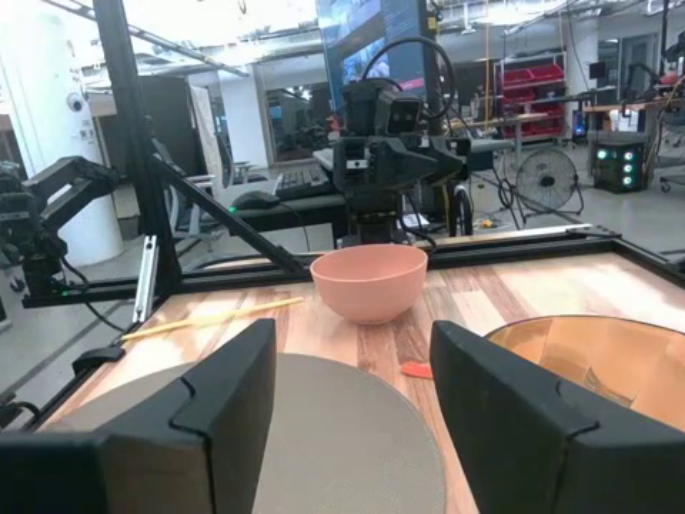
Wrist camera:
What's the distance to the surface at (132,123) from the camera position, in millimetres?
705 mm
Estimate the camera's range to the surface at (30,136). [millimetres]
3376 mm
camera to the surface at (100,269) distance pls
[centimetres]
391 cm
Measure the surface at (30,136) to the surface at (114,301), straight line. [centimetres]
341 cm
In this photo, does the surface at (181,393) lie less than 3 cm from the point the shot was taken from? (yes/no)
No
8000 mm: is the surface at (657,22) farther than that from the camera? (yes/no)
No
